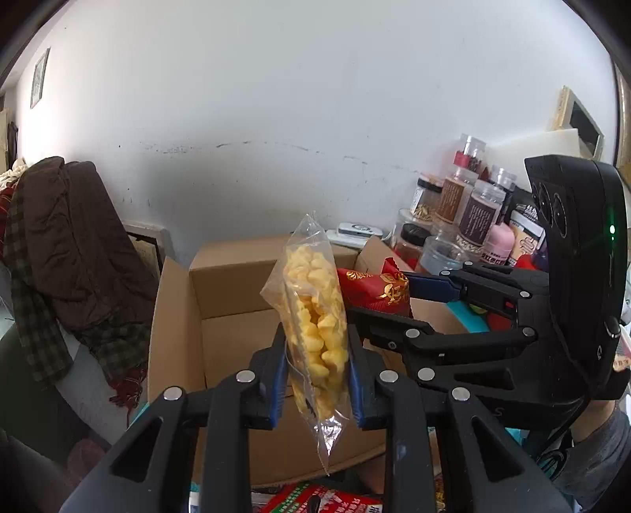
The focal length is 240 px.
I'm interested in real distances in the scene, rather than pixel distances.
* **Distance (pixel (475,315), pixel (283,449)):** 41.5 cm
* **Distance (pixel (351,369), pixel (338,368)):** 0.5 cm
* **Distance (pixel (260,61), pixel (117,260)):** 64.6 cm
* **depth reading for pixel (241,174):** 54.0 cm
